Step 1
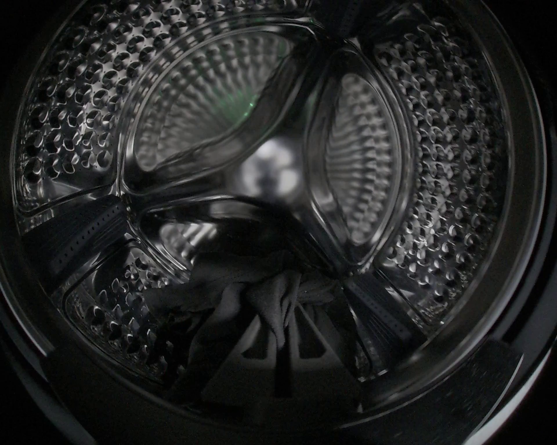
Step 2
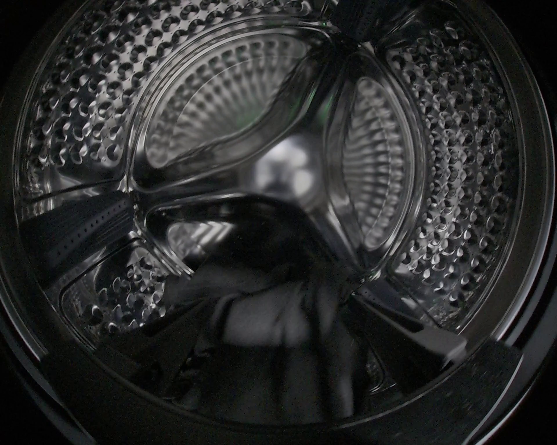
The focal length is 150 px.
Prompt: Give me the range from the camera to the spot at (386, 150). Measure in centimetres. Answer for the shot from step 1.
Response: 21.0cm

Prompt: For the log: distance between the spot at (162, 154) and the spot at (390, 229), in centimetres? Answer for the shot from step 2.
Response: 39.8cm

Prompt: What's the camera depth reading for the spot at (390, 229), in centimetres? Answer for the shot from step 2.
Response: 23.2cm

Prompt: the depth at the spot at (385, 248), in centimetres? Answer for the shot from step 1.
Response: 22.9cm

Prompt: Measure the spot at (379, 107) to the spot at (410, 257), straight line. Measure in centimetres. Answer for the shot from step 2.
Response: 24.6cm

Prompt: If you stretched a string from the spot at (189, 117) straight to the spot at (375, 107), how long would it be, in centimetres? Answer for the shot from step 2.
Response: 27.7cm

